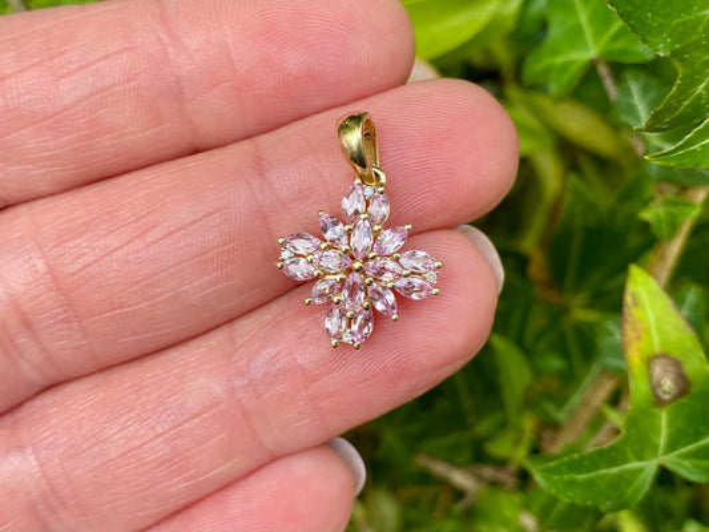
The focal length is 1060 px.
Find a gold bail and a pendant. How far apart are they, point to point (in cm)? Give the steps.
Gold bail: at (361, 146), depth ≈ 11.2 cm
Pendant: at (359, 249), depth ≈ 11.7 cm
Gap across the image ≈ 1.1 cm
Depth gap = 11.7 - 11.2 = 0.5 cm
Distance = sqrt(gap across the image^2 + depth gap^2) = sqrt(1.1^2 + 0.5^2) = 1.2 cm
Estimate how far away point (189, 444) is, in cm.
11.8
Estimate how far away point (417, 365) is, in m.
0.115
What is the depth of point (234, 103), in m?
0.119
